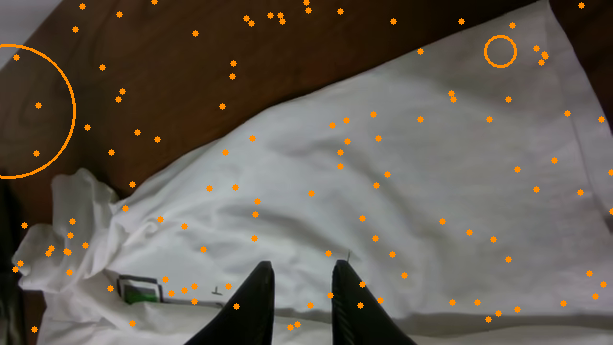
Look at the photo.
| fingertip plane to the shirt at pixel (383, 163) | 13.0 cm |
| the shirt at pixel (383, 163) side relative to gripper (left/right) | Right |
